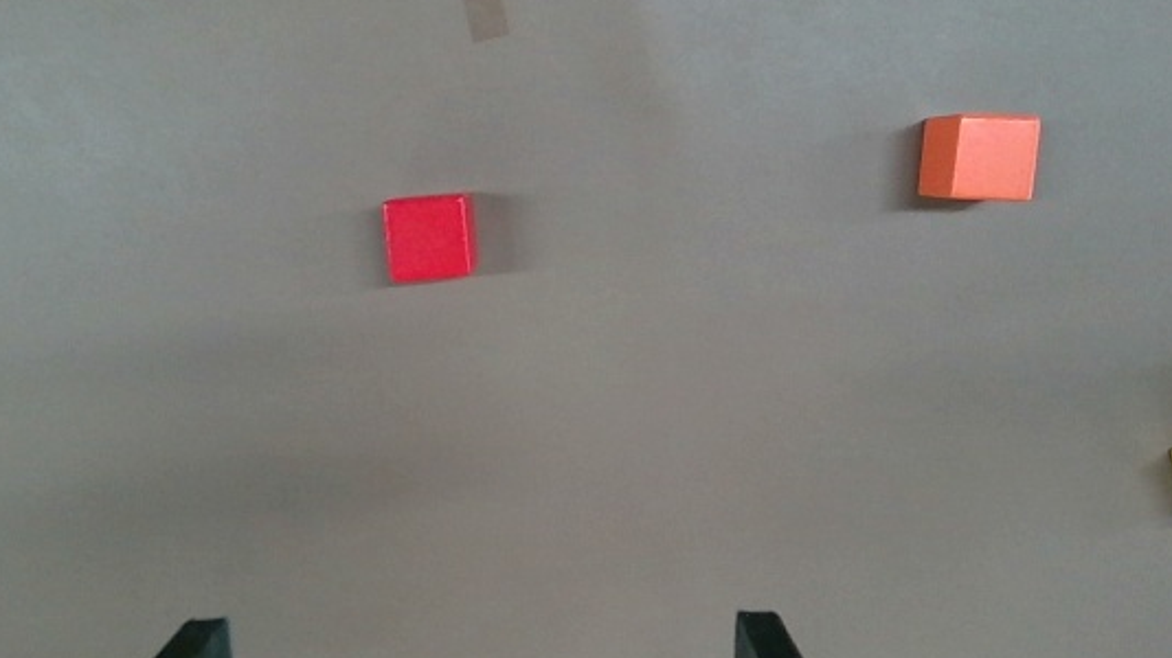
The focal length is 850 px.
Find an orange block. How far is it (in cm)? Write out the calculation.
Position in the image: (979, 156)
Edges: (977, 115), (977, 200)
Size in the image = 200 − 115 = 85 px
Actual size ≈ 5.0 cm
Distance from the camera = focal length × actual size / size in the image = 850 × 5.0 / 85 = 50.0 cm
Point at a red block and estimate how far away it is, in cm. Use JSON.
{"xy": [426, 240], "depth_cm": 50.8}
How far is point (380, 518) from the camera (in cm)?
58.4
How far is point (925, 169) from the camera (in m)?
0.535
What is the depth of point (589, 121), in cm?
53.7
